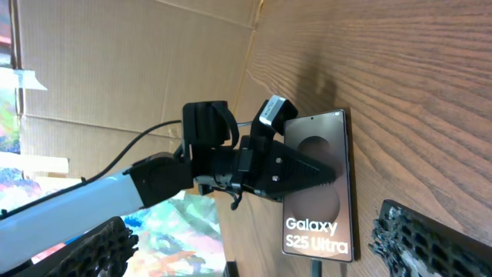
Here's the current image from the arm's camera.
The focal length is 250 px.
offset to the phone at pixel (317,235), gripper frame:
7.9 centimeters right, 14.0 centimeters down and 13.1 centimeters forward.
